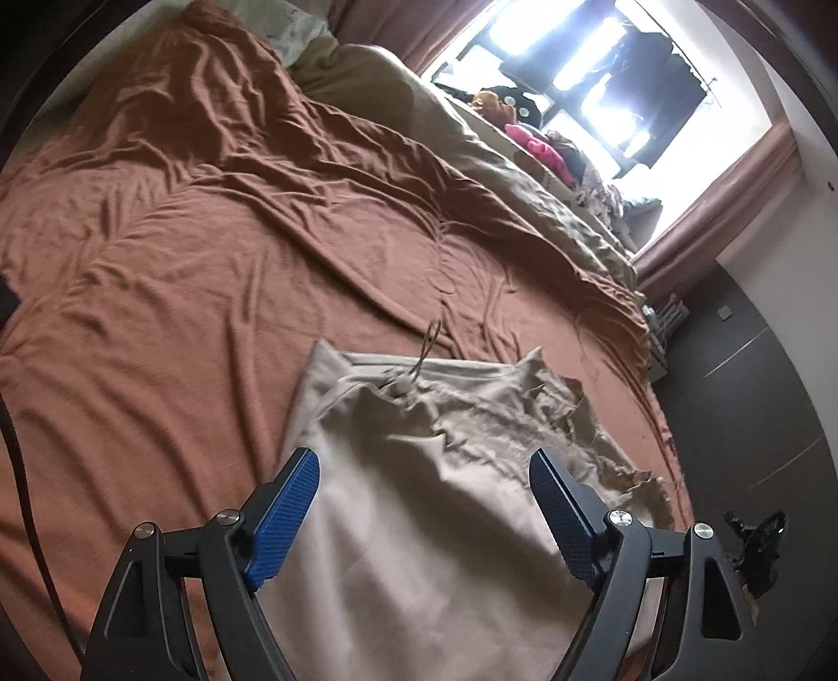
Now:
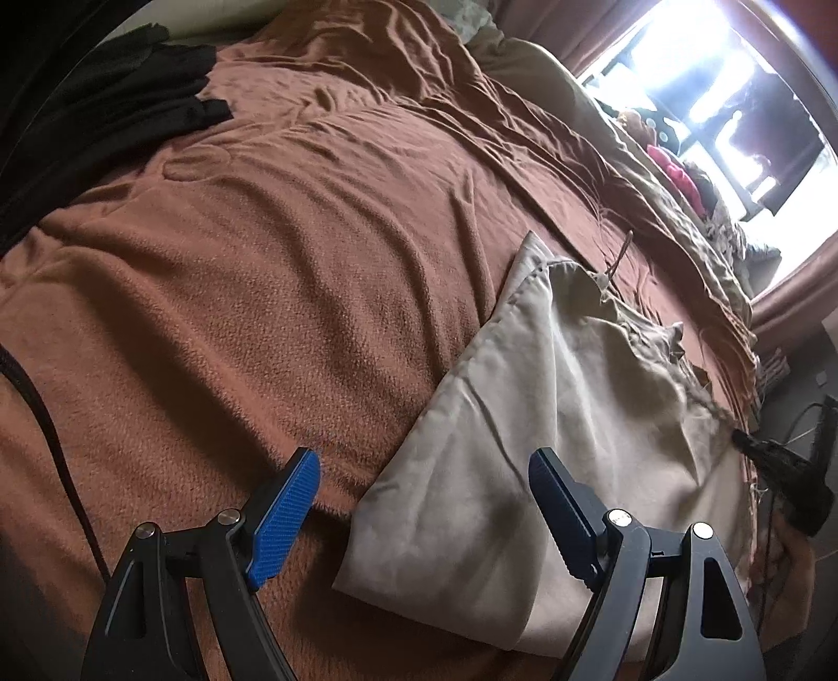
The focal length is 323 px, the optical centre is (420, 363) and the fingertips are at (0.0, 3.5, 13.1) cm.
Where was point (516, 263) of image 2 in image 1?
[298, 398]
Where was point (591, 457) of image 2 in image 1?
[393, 614]
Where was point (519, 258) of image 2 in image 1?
[301, 390]
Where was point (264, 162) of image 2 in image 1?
[46, 372]
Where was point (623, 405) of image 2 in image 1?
[432, 537]
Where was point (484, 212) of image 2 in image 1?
[268, 324]
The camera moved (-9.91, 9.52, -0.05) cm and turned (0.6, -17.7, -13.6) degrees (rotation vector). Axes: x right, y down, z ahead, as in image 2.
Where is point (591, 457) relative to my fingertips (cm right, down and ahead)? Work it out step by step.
Same point in image 1: (393, 614)
Lens distortion: too large to triangulate
Estimated depth: about 15.9 cm
Right of the camera: about 9.7 cm
Down from the camera: about 5.3 cm
From the fingertips = (right, down, depth) - fingertips = (9.7, 5.3, 15.9) - (0.0, 3.5, 13.1) = (9.7, 1.8, 2.8) cm
Between the fingers? no
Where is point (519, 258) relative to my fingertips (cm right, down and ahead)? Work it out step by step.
Same point in image 1: (301, 390)
Lens distortion: too large to triangulate
Estimated depth: about 24.1 cm
Right of the camera: about 7.9 cm
Down from the camera: about -8.4 cm
From the fingertips = (right, down, depth) - fingertips = (7.9, -8.4, 24.1) - (0.0, 3.5, 13.1) = (7.9, -11.9, 11.0) cm
Between the fingers? no
